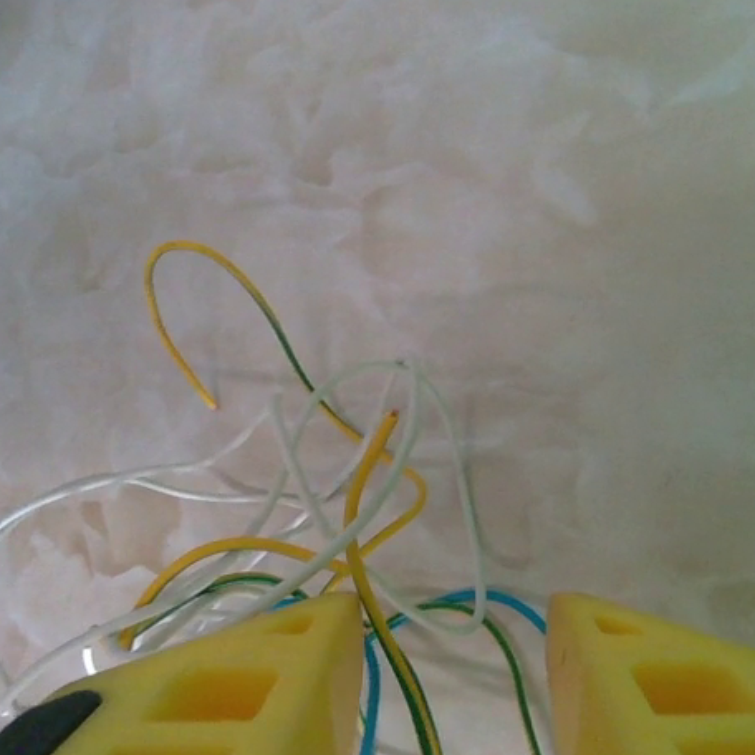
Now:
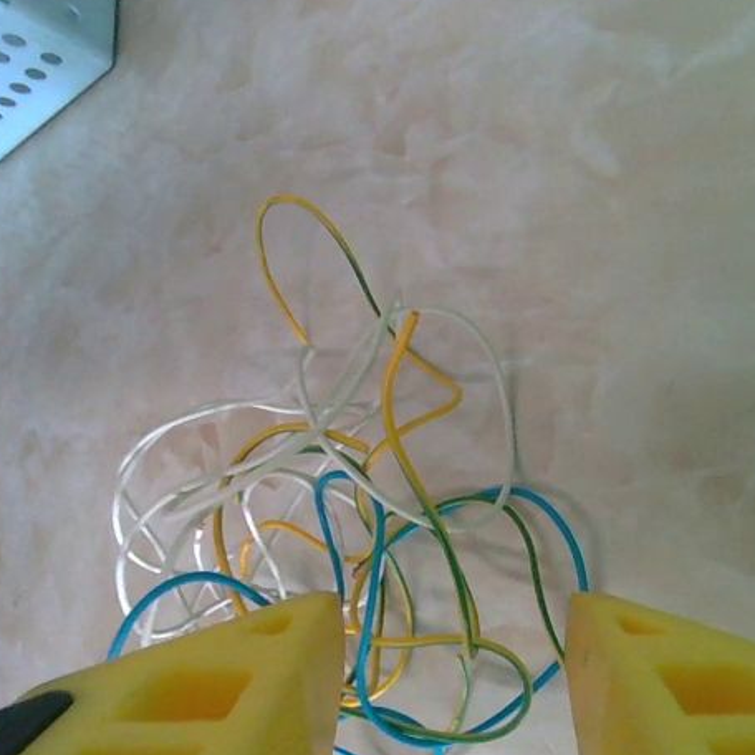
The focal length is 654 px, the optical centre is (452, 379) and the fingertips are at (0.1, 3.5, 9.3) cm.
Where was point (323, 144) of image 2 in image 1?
[227, 165]
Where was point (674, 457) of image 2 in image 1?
[678, 560]
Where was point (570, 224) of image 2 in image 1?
[539, 278]
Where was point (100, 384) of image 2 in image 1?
out of view
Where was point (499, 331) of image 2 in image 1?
[457, 404]
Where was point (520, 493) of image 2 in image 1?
[496, 598]
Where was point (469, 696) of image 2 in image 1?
out of view
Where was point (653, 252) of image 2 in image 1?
[641, 317]
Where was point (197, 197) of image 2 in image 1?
[65, 219]
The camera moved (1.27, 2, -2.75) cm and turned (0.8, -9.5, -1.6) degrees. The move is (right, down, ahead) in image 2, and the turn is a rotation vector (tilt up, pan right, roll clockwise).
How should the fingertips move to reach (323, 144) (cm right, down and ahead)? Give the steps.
Match in image 1: (227, 165)
Lens distortion: small
Without the rotation = (227, 165) rotated by (-0.8, 9.5, 1.6) degrees = (349, 179)
Disparity in y = 179 - 144 = 35 px
Pixels from centre = 179 - 379 = -200 px
Depth = (focal length · move down - pixels from centre · move ahead) / disparity = (654 · 2 - (-200) · (-2.75)) / 35 = (1308 - 550) / 35 = 758 / 35 = 21.7 cm
Right of the camera = (x - centre x) · depth / focal length = (323 - 452) · 21.7 / 654 = -4.3 cm
Down from the camera = (y - centre y) · depth / focal length = (144 - 379) · 21.7 / 654 = -7.8 cm
From the fingertips = (right, down, depth) - fingertips = (-4.3, -7.8, 21.7) - (0.1, 3.5, 9.3) = (-4.4, -11.3, 12.4) cm
Between the fingers? no
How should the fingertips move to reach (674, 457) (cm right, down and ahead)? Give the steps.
Match in image 1: (678, 560)
Lens distortion: small
Without the rotation = (678, 560) rotated by (-0.8, 9.5, 1.6) degrees = (803, 592)
Disparity in y = 592 - 457 = 135 px
Pixels from centre = 592 - 379 = 213 px
Depth = (focal length · move down - pixels from centre · move ahead) / disparity = (654 · 2 - 213 · (-2.75)) / 135 = (1308 - (-585.75)) / 135 = 1893.75 / 135 = 14.0 cm
Right of the camera = (x - centre x) · depth / focal length = (674 - 452) · 14.0 / 654 = 4.8 cm
Down from the camera = (y - centre y) · depth / focal length = (457 - 379) · 14.0 / 654 = 1.7 cm
From the fingertips = (right, down, depth) - fingertips = (4.8, 1.7, 14.0) - (0.1, 3.5, 9.3) = (4.7, -1.8, 4.7) cm
Between the fingers? no
